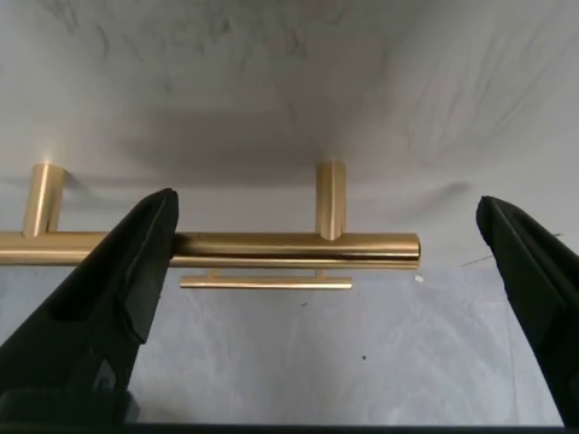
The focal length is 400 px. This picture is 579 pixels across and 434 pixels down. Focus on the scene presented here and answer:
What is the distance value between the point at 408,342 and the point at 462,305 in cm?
8.4

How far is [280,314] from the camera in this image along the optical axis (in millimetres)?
510

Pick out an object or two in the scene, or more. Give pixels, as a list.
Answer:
- brass handle (185, 251)

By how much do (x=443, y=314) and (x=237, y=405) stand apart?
0.28 m

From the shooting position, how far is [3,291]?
55.2cm

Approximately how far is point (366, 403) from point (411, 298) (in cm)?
14.1

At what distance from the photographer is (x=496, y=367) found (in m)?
0.47

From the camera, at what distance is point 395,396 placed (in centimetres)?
47.9

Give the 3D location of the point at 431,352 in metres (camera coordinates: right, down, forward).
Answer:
(0.176, 0.169, 0.483)

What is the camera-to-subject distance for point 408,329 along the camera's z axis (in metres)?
0.49

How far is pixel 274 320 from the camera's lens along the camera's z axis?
510mm

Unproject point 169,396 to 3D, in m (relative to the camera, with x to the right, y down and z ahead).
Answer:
(-0.154, 0.230, 0.509)

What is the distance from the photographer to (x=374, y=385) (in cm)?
48.3

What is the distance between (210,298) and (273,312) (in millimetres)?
85

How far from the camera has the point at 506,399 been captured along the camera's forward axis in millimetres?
465
